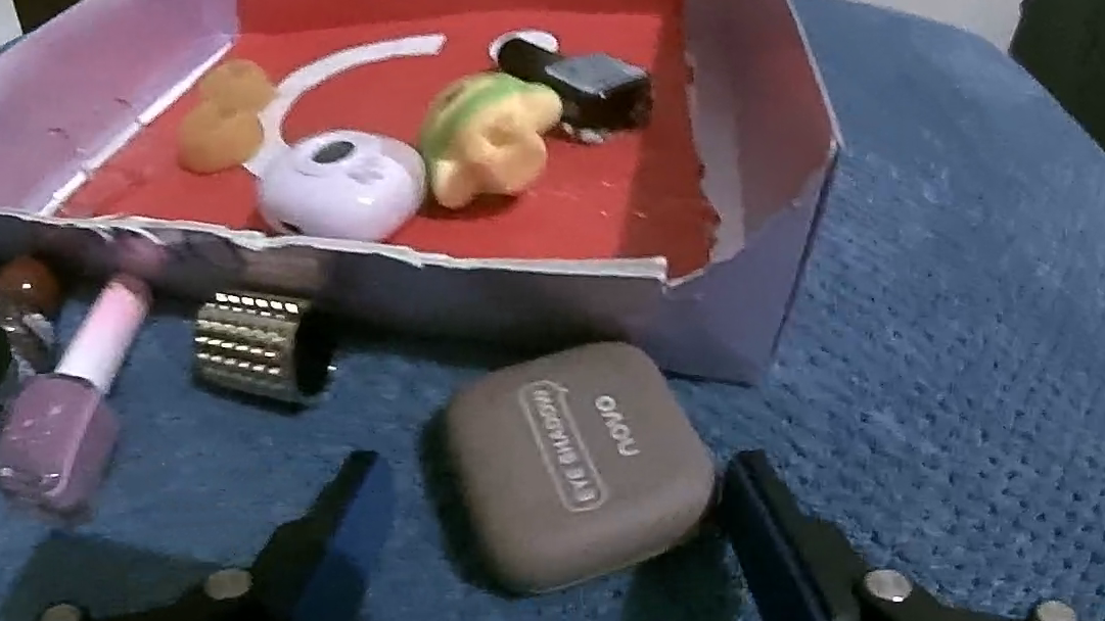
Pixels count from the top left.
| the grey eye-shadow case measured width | 47 millimeters. |
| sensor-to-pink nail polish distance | 119 millimeters. |
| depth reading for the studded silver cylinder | 133 millimeters. |
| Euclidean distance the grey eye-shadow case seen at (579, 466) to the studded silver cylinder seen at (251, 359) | 79 millimeters. |
